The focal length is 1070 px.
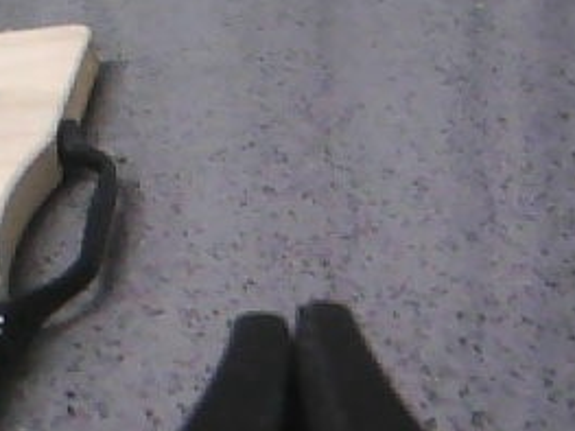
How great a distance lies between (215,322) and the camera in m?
0.28

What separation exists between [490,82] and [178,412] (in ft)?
0.63

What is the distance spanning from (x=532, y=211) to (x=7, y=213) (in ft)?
0.50

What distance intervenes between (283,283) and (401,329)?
38mm

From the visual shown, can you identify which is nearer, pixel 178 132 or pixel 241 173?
pixel 241 173

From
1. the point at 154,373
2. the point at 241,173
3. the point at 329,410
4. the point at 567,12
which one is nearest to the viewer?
the point at 329,410

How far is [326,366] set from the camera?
101 mm

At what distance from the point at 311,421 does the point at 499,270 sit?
7.90 inches

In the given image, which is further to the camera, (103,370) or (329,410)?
(103,370)

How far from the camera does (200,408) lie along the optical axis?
0.310ft

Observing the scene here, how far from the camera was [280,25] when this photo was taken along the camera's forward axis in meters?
0.46

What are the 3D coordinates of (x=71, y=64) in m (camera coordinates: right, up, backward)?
(-0.081, 0.056, -0.399)

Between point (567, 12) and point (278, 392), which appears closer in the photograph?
point (278, 392)

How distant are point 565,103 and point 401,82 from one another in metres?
0.06

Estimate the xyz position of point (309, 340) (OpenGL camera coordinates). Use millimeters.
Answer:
(2, -12, -107)

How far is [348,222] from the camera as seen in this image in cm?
31.6

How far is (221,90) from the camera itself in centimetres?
40.8

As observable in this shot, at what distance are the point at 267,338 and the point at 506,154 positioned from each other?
0.24 meters

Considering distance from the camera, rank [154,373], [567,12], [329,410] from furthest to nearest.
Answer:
[567,12] → [154,373] → [329,410]

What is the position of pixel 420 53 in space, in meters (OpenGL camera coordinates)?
(0.053, 0.064, -0.418)

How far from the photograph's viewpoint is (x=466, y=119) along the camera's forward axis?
0.36m

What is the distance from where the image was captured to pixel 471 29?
0.43 metres

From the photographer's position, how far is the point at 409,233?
0.31 m
